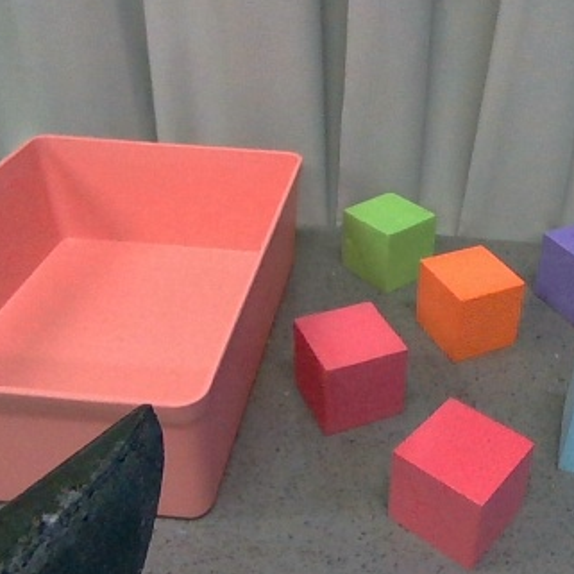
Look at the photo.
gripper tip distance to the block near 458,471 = 30.1 cm
